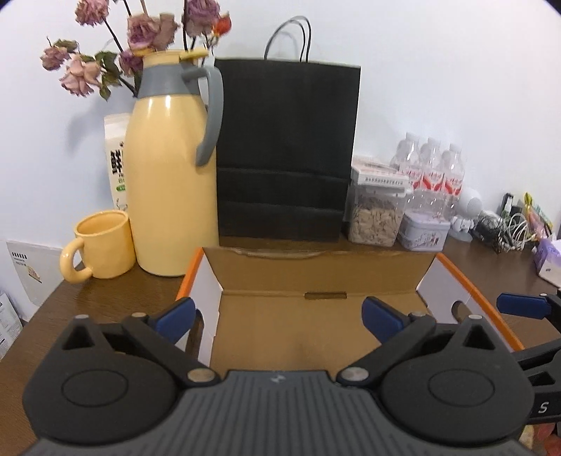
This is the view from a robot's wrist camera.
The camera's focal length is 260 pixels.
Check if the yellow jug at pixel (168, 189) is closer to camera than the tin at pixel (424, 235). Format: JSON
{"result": true}
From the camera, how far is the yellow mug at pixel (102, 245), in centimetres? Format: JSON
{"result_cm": 31.4}
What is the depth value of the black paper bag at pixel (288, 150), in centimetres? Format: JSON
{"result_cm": 43.5}
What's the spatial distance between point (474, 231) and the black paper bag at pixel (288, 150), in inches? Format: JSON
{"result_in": 21.9}
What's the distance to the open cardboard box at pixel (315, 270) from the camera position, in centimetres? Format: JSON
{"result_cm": 32.8}
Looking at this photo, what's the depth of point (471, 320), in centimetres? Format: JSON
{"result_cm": 7.7}
